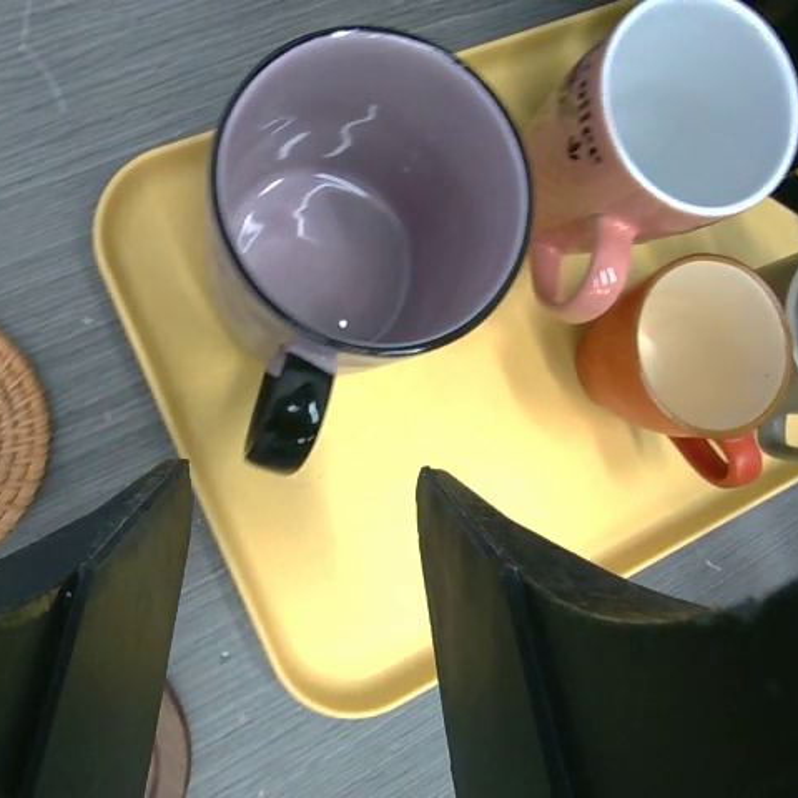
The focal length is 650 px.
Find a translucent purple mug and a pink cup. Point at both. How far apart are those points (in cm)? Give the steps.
Translucent purple mug: at (371, 206), depth ~ 23.7 cm
Pink cup: at (670, 128), depth ~ 22.8 cm
Gap in the image plane ~ 10.8 cm
Depth gap = 23.7 - 22.8 = 0.9 cm
Straight-line distance = sqrt(gap in the image plane**2 + depth gap**2) = sqrt(10.8**2 + 0.9**2) = 10.8 cm
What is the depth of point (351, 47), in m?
0.176
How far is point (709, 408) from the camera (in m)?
0.232
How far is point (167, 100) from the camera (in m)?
0.250
